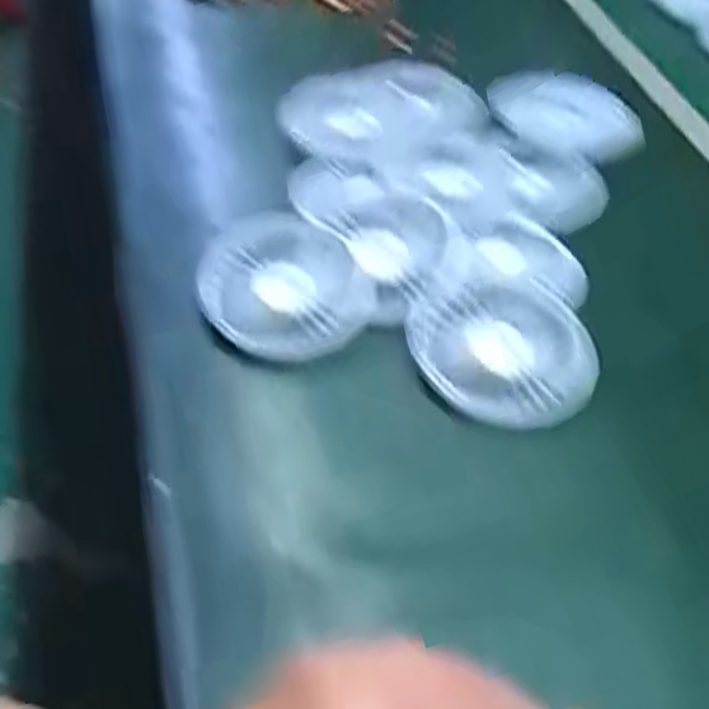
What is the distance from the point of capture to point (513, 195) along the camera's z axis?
0.568m

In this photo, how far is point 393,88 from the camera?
65.2 centimetres

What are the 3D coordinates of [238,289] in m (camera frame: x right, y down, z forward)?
(-0.065, -0.036, 0.482)

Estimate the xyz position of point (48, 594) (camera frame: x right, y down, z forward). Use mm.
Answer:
(-396, 310, 1082)

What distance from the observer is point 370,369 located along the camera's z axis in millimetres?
457

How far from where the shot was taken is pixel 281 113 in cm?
59.9

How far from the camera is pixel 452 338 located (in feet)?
1.544

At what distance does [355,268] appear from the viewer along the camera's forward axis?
0.489 meters

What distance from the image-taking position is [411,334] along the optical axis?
0.465m

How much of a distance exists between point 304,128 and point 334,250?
13.7 cm

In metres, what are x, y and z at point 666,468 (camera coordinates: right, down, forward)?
(0.143, 0.053, 0.415)

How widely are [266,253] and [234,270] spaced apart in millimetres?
21

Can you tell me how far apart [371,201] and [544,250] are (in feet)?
0.354

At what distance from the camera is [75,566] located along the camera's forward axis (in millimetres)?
1071

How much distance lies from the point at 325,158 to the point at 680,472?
0.991 feet

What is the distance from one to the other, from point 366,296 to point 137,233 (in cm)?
26.6

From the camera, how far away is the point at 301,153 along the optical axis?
572 millimetres
